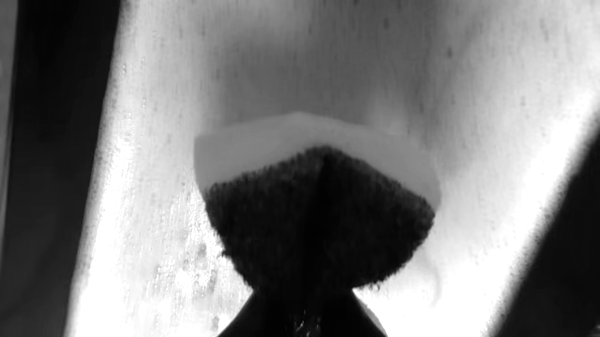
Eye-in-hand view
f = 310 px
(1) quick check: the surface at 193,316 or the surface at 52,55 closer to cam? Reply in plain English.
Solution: Pretty sure it's the surface at 52,55.
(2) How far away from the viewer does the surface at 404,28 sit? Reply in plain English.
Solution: Depth: 4.2 in.
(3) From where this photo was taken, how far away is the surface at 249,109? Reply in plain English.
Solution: 4.5 in from the camera.
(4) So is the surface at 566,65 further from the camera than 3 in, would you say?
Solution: yes
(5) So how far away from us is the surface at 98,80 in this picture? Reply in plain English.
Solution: Approximately 4.4 in.
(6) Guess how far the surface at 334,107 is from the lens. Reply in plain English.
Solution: 4.5 in or so.
